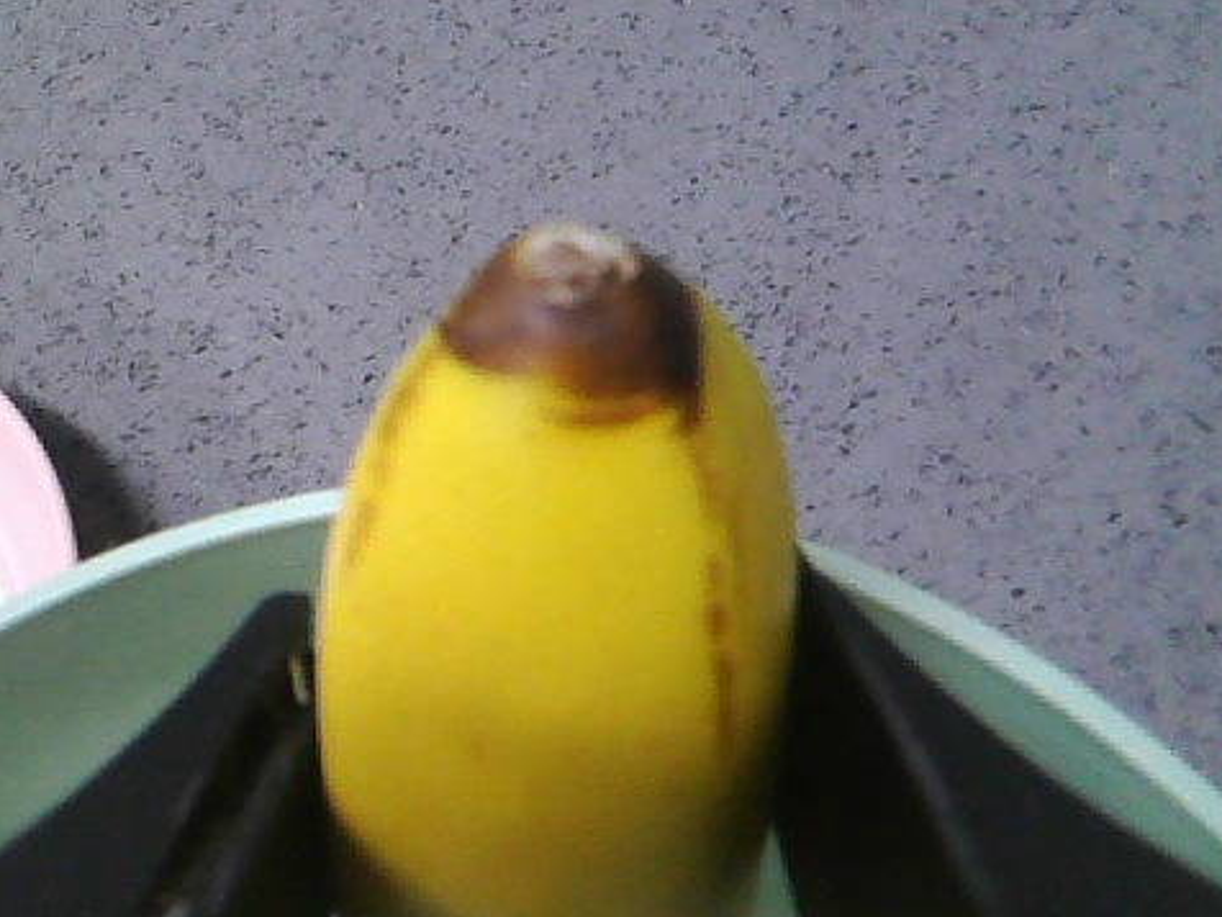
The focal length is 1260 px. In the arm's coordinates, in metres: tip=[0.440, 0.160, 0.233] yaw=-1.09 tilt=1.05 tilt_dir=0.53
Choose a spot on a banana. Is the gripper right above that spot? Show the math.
Banana: pixel (558, 597)
Going straight down, the gripper lands at: (555, 682)
Offset right in the image ≈ 0.004 m
Offset up in the image ≈ -0.012 m, after correcting for the viewing angle (in raw pixels, the point is above the landing spot)
Image right, in the arm's axes = (cos(yaw), sin(yaw)) = (cos(-1.09), sin(-1.09)) = (0.462, -0.887)
Image up, in the arm's axes = (-sin(yaw), cos(yaw)) = (0.887, 0.462)
Move = offset right × image right + offset up × image up = 0.004 × (0.462, -0.887) + (-0.012) × (0.887, 0.462) = (-0.009, -0.009) m
New position = tip + move = (0.440, 0.160) + (-0.009, -0.009) = (0.431, 0.151) m
Distance to move = √((-0.009)² + (-0.009)²) = 0.013 m
Lined up (within 0.02 m)? 0.013 < 0.02, so yes
